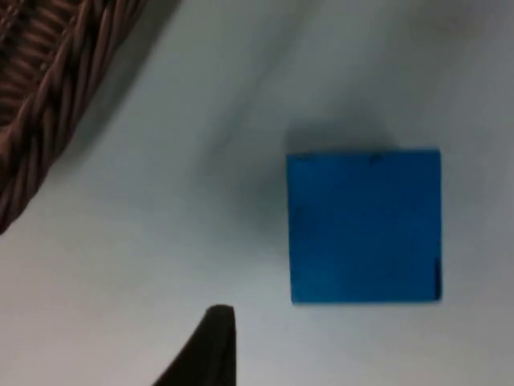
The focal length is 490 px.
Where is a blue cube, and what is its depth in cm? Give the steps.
Pixel: (365, 209)
Edge pixels: (289, 227), (441, 225)
Size in the image = √((441 − 289)² + (227 − 225)²) = 152 px
Real size ≈ 4.9 cm
Distance from the camera = focal length × real size ÷ size in the image = 490 × 4.9 ÷ 152 = 15.8 cm
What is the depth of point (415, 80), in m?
0.206
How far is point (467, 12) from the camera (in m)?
0.203
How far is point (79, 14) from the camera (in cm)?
14.8
